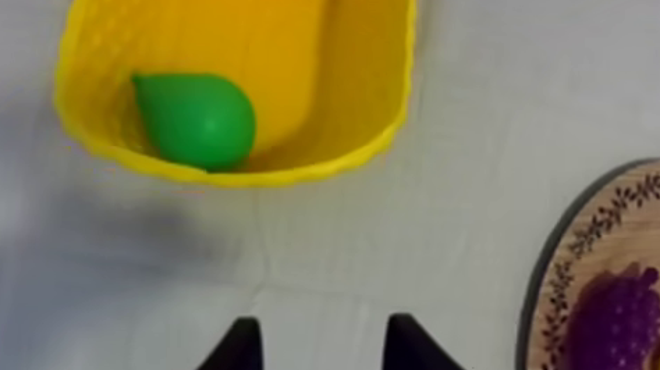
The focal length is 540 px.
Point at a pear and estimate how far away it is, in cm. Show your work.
Location: (198, 120)
Edge pixels: (144, 123), (254, 123)
Size in the image = 254 - 144 = 110 px
Real size ~ 7.4 cm
Depth = focal length * real size / size in the image = 540 * 7.4 / 110 = 36.3 cm
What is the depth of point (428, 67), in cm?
39.4
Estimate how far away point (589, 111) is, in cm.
40.6
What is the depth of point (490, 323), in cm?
39.4
